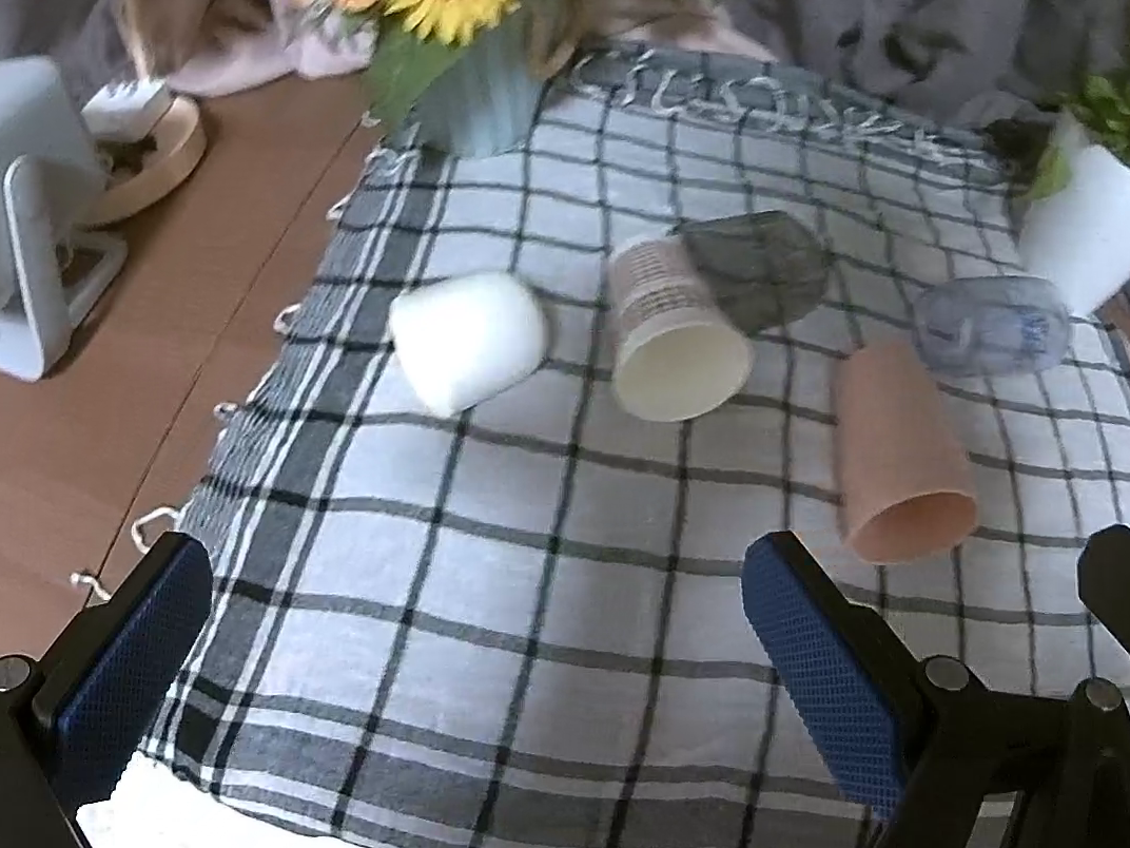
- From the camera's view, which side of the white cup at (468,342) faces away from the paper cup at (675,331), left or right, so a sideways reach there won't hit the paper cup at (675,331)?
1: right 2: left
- 2: left
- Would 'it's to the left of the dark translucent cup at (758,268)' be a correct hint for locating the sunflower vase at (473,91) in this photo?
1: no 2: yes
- 2: yes
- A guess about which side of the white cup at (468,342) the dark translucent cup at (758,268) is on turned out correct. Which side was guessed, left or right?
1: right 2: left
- 1: right
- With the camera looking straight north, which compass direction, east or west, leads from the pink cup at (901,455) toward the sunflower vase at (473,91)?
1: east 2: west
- 2: west
